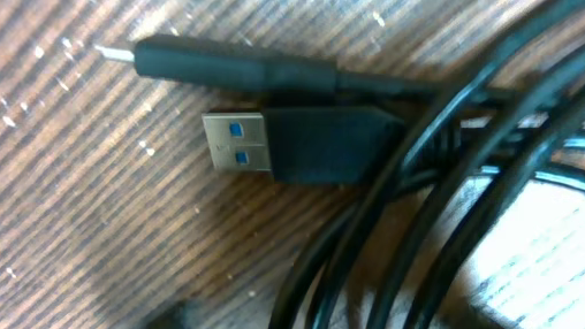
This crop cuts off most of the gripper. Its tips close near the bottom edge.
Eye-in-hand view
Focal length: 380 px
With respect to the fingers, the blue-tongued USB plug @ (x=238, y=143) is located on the left.
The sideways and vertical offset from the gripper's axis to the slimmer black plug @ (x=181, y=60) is 25 mm left and 64 mm up.
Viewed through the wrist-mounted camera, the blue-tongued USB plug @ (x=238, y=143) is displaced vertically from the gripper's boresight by 48 mm up.
